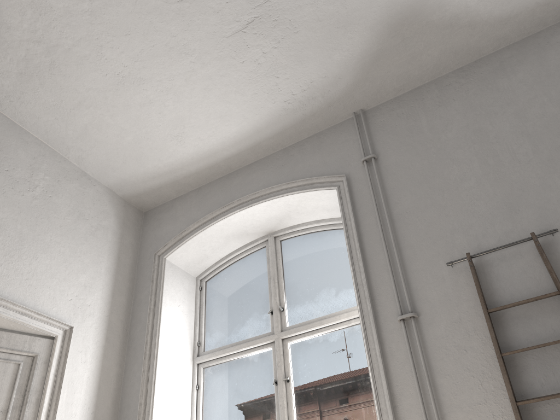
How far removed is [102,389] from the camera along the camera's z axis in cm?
387

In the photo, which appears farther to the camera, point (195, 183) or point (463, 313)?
point (195, 183)

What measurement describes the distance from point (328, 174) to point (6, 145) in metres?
2.61

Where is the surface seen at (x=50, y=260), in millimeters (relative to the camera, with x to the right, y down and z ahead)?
(-1829, 370, 3866)

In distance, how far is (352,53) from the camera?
373 centimetres

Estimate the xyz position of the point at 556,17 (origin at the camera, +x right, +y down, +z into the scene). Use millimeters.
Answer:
(2053, -1462, 3601)

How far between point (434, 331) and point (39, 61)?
3.36 meters

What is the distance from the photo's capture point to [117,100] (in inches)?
155

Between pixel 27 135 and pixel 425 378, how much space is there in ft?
11.9

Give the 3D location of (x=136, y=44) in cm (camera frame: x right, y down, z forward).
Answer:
(-104, -124, 354)

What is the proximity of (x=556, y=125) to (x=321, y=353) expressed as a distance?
2347mm

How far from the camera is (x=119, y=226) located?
15.5 ft

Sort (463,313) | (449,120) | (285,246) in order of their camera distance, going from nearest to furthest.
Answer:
(463,313) < (449,120) < (285,246)

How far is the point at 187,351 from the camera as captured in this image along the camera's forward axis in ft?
14.4

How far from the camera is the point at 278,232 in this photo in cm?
465

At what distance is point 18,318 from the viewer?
3.44 m

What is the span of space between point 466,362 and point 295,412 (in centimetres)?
148

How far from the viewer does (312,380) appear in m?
3.77

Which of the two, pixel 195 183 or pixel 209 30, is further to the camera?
pixel 195 183

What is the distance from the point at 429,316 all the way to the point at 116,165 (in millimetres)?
3090

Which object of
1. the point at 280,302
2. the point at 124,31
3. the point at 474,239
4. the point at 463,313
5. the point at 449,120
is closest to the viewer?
the point at 463,313

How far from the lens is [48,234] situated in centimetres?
394

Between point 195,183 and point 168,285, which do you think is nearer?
point 168,285
